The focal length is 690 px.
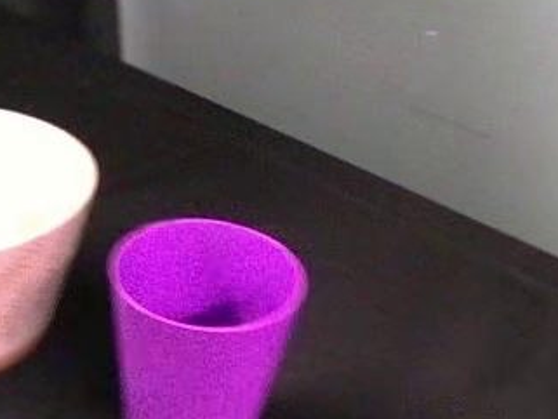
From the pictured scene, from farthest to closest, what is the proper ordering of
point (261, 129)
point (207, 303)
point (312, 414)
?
point (261, 129)
point (312, 414)
point (207, 303)

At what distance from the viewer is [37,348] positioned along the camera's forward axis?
0.30 metres

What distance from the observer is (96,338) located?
0.31 metres

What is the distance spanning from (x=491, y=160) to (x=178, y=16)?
1.580 ft

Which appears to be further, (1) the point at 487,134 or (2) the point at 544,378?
(1) the point at 487,134

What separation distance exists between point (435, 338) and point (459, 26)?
0.47 metres

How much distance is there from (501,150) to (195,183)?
42.0 centimetres

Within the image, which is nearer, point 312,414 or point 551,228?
point 312,414

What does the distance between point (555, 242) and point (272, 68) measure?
16.10 inches

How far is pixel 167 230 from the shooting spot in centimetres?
25.3

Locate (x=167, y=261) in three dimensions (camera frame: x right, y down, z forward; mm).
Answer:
(-42, 20, 258)

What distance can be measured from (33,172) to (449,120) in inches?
21.52

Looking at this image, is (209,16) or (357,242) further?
(209,16)

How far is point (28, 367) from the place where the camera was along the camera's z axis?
292 mm

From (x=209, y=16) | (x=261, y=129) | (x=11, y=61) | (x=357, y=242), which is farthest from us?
(x=209, y=16)

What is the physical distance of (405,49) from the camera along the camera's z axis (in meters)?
0.77

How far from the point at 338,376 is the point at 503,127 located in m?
0.50

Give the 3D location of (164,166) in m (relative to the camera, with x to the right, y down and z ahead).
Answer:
(-0.078, -0.030, 0.467)

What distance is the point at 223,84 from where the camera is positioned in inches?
37.48

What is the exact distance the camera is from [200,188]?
448 millimetres

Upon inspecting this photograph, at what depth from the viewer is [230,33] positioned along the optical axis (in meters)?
0.92

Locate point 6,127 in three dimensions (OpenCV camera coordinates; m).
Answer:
(-0.130, -0.039, 0.326)

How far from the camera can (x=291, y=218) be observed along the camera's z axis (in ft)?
1.41
